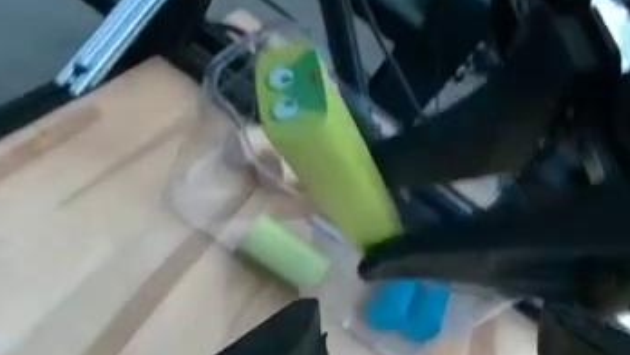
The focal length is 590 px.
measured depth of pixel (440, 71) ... 85.4 centimetres
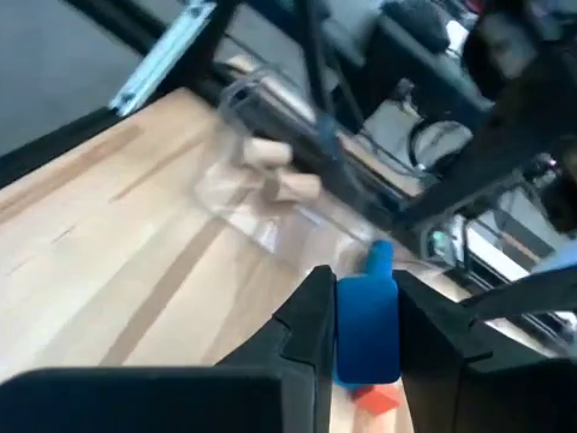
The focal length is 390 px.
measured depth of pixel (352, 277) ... 9.3 centimetres
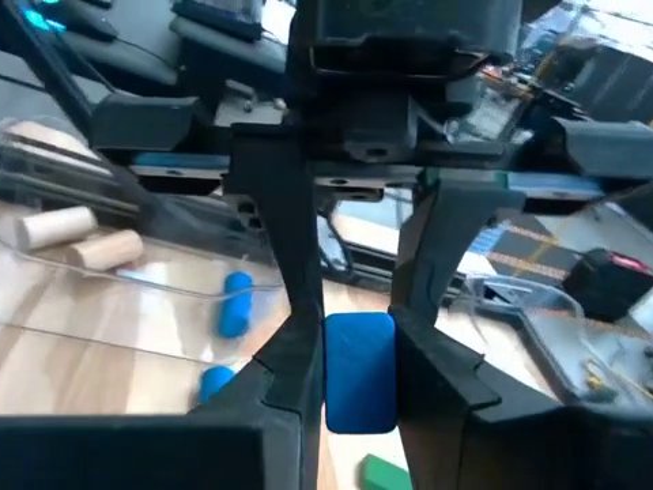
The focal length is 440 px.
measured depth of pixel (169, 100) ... 13.9 centimetres
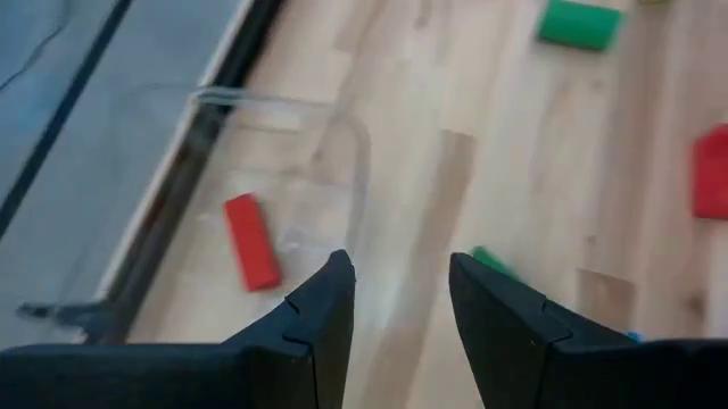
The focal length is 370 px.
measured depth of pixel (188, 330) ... 29.4 centimetres
